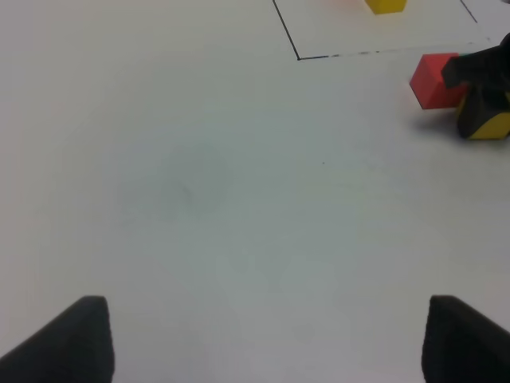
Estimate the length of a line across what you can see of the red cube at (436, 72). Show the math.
True size ≈ 5.2 cm
Opposite edges: (435, 53), (439, 107)
Size in pixels = √((439 − 435)² + (107 − 53)²) = 54 px
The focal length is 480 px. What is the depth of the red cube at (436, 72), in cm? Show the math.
Distance from the camera = focal length × true size / size in pixels = 480 × 5.2 / 54 = 46.2 cm
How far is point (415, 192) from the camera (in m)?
0.42
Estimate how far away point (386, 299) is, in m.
0.36
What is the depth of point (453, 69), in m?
0.41
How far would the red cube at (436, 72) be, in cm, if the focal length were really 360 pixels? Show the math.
Distance from the camera = focal length × true size / size in pixels = 360 × 5.2 / 54 = 34.7 cm
